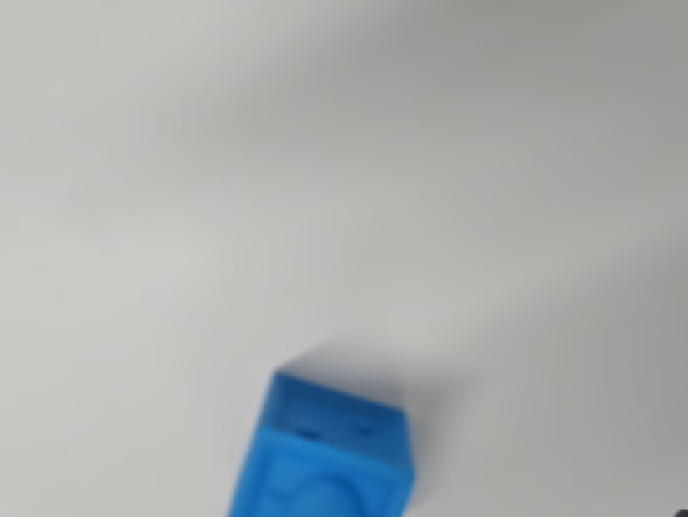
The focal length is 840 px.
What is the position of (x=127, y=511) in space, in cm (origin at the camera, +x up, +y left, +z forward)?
(-9.8, 8.4, 32.3)

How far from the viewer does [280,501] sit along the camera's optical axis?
264 mm

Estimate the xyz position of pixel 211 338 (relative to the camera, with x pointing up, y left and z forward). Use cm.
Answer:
(-2.9, 4.8, 30.8)

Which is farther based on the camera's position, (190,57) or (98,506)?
(98,506)

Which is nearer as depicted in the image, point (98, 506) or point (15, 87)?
point (15, 87)

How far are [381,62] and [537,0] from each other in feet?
0.178

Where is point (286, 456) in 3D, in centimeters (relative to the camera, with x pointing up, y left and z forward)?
(-6.2, 1.8, 26.1)

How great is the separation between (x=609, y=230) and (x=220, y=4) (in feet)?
0.503

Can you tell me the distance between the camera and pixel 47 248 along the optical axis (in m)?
0.301

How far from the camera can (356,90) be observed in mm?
288

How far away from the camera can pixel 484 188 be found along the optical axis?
0.966 feet

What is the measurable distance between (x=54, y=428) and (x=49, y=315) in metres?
0.044

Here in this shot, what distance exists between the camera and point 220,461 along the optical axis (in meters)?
0.318

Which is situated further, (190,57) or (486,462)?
(486,462)

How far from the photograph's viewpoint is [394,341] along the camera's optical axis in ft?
1.008

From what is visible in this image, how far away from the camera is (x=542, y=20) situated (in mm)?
282

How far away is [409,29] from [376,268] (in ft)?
0.268

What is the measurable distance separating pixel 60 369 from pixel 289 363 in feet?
0.278

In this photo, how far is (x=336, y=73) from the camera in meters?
0.287

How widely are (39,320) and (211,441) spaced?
7.7 centimetres

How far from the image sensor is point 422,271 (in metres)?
0.301
